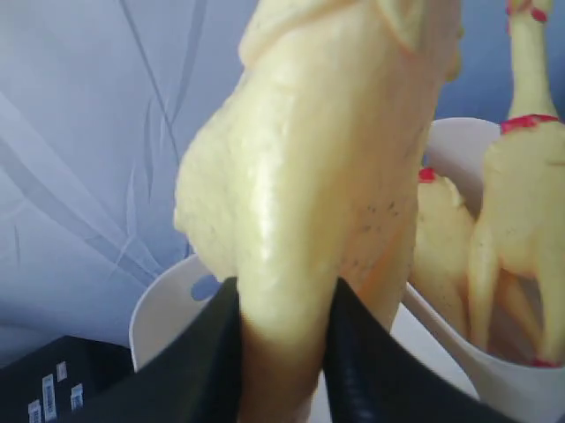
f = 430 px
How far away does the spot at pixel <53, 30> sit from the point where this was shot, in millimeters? 382 mm
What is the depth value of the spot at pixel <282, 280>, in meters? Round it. 0.09 m
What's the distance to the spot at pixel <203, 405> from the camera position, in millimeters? 62 mm
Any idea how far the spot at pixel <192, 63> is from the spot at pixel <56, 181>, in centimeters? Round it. 19 cm
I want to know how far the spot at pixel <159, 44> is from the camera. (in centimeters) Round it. 42 cm
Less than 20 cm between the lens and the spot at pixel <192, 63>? no
